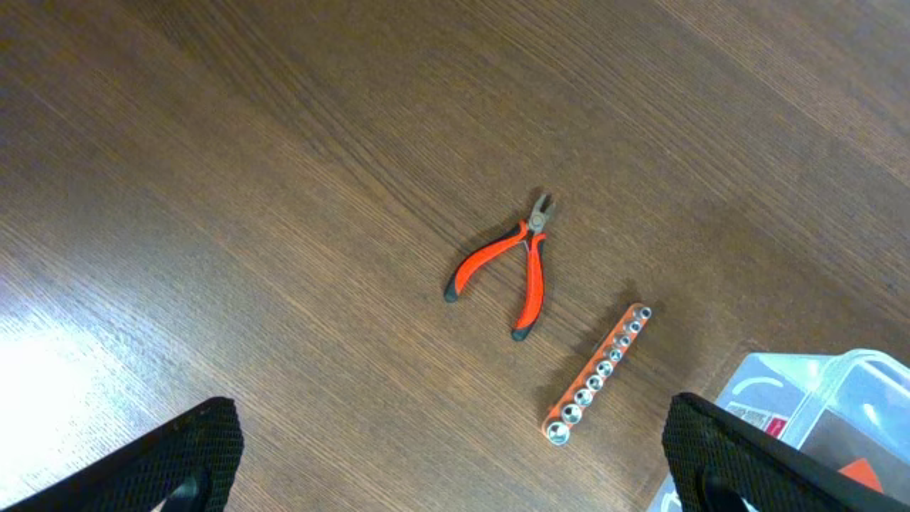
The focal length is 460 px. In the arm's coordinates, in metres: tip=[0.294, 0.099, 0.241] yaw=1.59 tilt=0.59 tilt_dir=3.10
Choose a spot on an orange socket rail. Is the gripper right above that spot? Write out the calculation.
Orange socket rail: at (566, 413)
Going straight down, the gripper lands at: (441, 346)
Gap right in the image: about 0.091 m
Gap up in the image: about -0.046 m
Image right, in the arm's axes = (cos(yaw), sin(yaw)) = (cos(1.59), sin(1.59)) = (-0.019, 1.000)
Image up, in the arm's axes = (-sin(yaw), cos(yaw)) = (-1.000, -0.019)
Move = gap right * image right + gap up * image up = 0.091 * (-0.019, 1.000) + (-0.046) * (-1.000, -0.019) = (0.044, 0.092) m
New position = tip + move = (0.294, 0.099) + (0.044, 0.092) = (0.338, 0.191) m
Distance to move = sqrt(0.044^2 + 0.092^2) = 0.102 m
Lined up (within 0.02 m)? 0.102 >= 0.02, so no
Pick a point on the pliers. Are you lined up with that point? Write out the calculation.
Pliers: at (526, 233)
Going straight down, the gripper lands at: (441, 346)
Gap right in the image: about 0.064 m
Gap up in the image: about 0.085 m
Image right, in the arm's axes = (cos(yaw), sin(yaw)) = (cos(1.59), sin(1.59)) = (-0.019, 1.000)
Image up, in the arm's axes = (-sin(yaw), cos(yaw)) = (-1.000, -0.019)
Move = gap right * image right + gap up * image up = 0.064 * (-0.019, 1.000) + 0.085 * (-1.000, -0.019) = (-0.086, 0.062) m
New position = tip + move = (0.294, 0.099) + (-0.086, 0.062) = (0.208, 0.161) m
Distance to move = sqrt((-0.086)^2 + 0.062^2) = 0.106 m
Lined up (within 0.02 m)? 0.106 >= 0.02, so no
